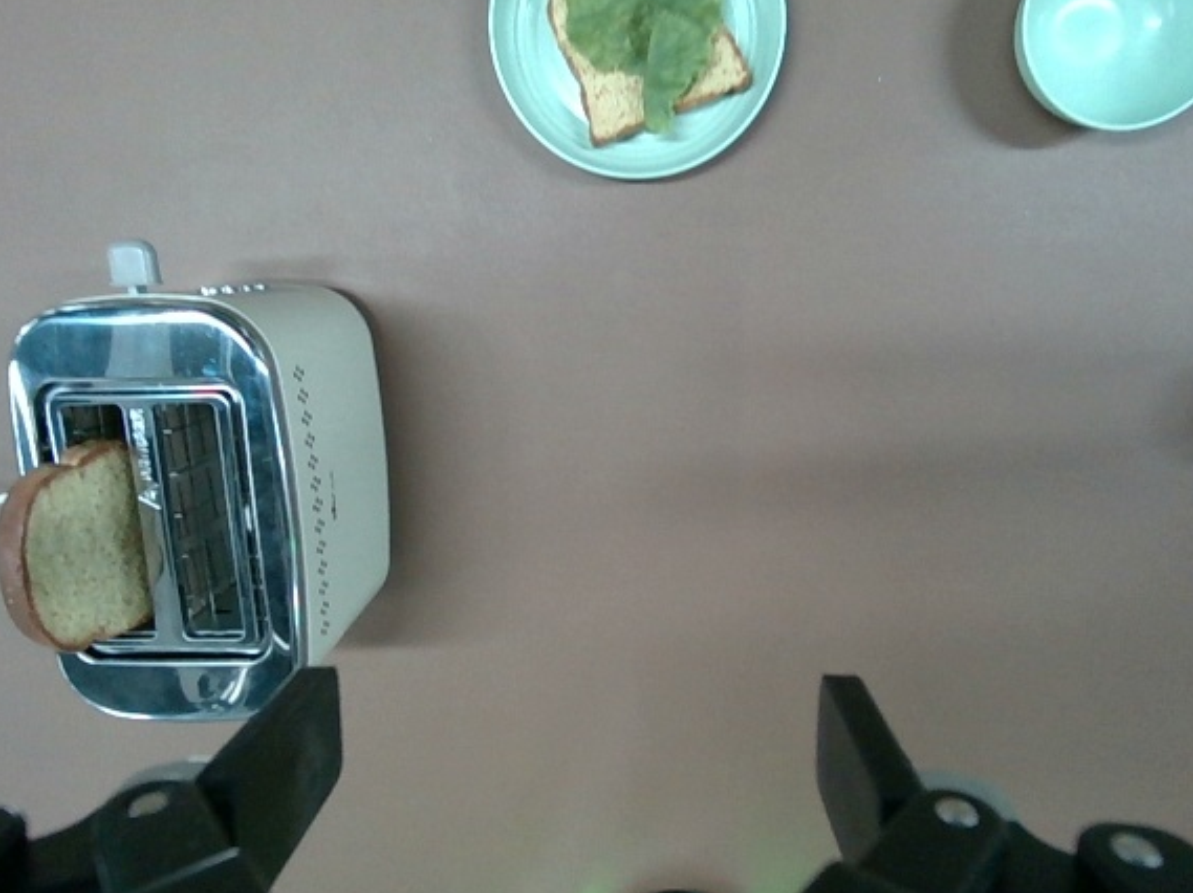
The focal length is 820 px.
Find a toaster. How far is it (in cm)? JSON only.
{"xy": [235, 390], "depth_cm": 43.9}
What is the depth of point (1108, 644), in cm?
64.2
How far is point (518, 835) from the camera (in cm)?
69.1
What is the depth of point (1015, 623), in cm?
64.0
